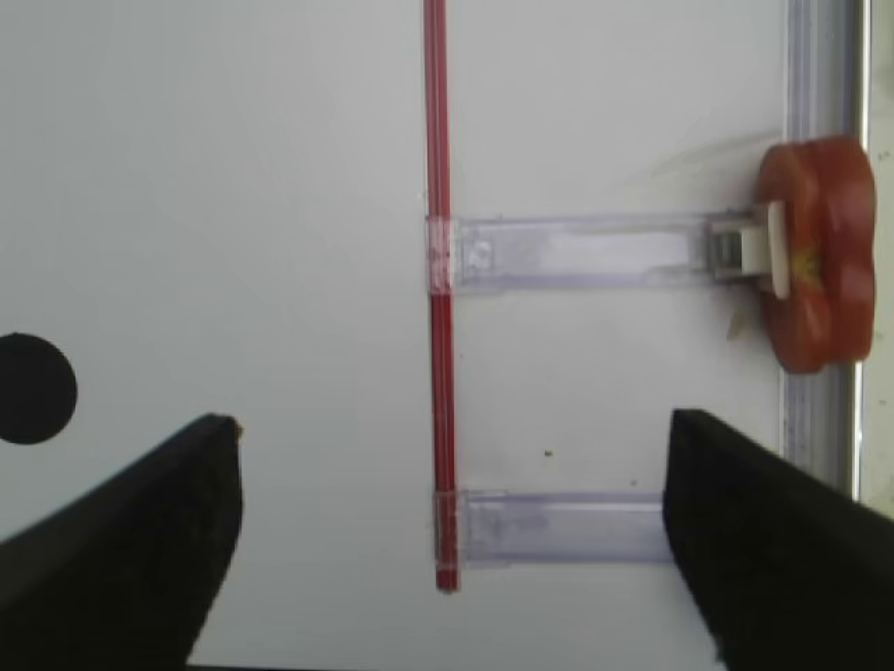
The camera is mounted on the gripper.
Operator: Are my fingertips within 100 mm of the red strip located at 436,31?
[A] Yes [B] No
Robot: B
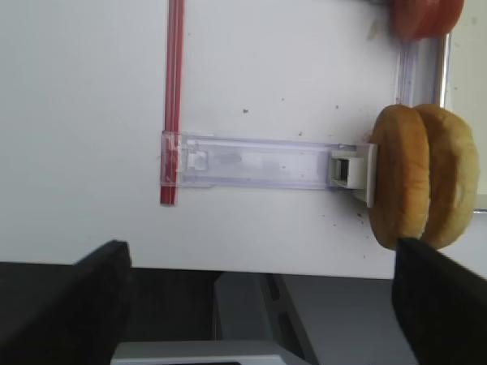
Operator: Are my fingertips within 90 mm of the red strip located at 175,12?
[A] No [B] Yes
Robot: A
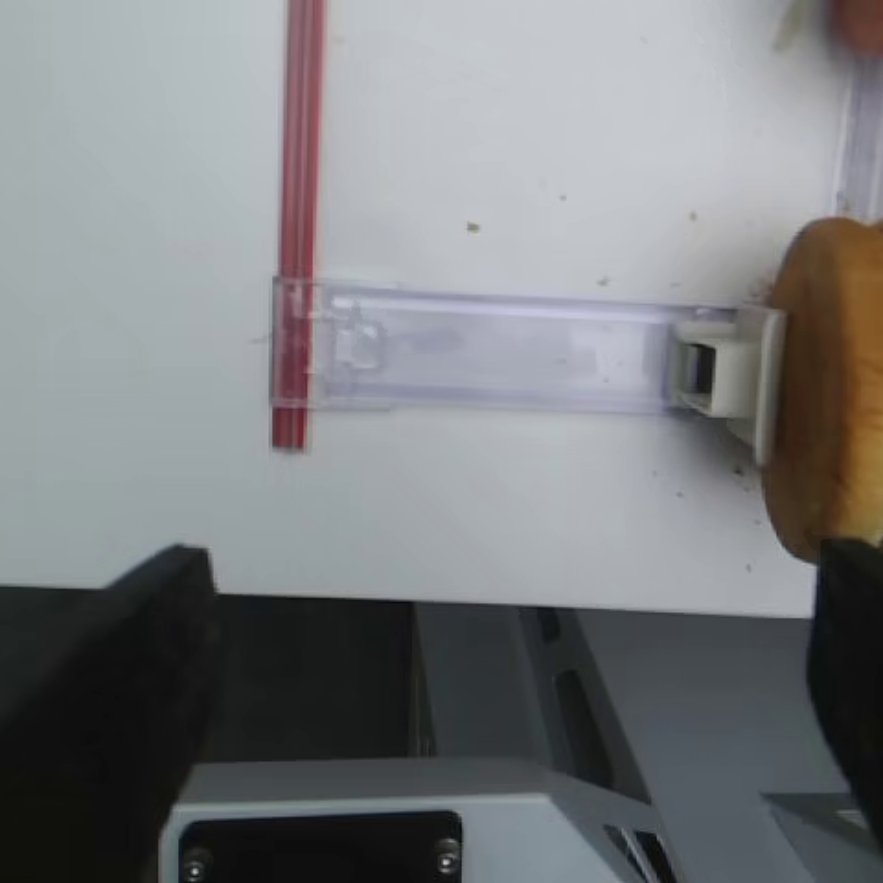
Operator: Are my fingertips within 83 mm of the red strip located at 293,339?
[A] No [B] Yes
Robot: A
